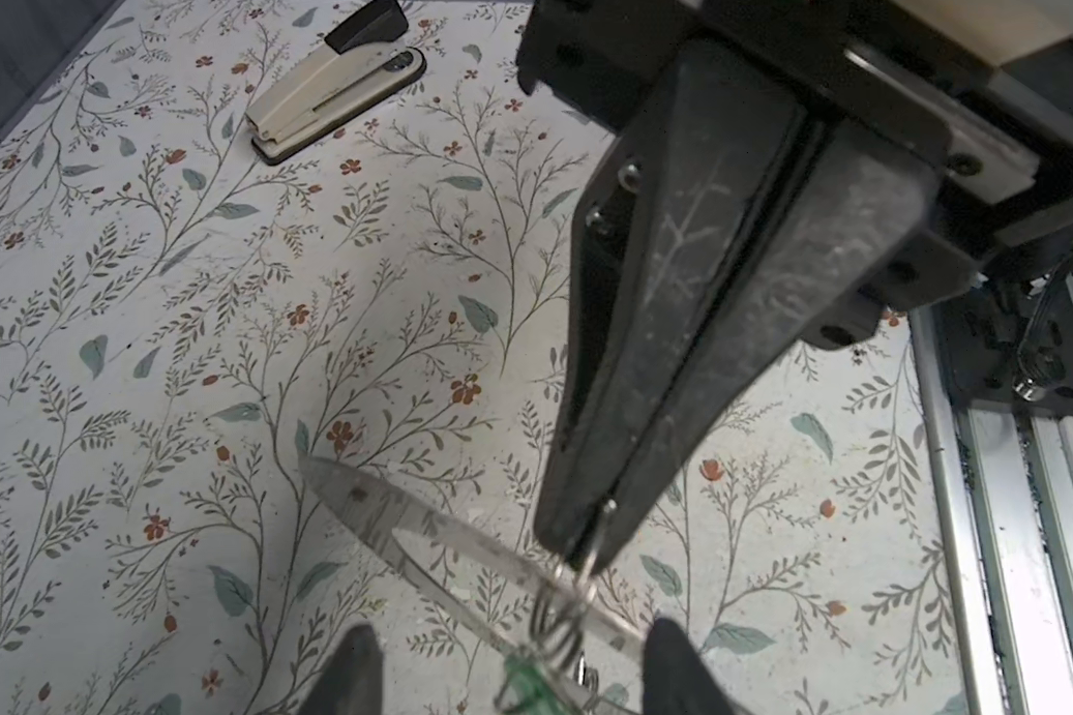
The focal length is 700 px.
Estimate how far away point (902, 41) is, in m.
0.119
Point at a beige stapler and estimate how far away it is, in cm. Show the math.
Pixel: (357, 65)
Opposite edges: (252, 126), (404, 33)
Size in pixels = sqrt((404 - 252)^2 + (126 - 33)^2) = 178 px
Actual size ≈ 14.0 cm
Distance = focal length * actual size / size in pixels = 700 * 14.0 / 178 = 55.1 cm
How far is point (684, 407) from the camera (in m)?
0.108
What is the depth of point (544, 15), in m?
0.141
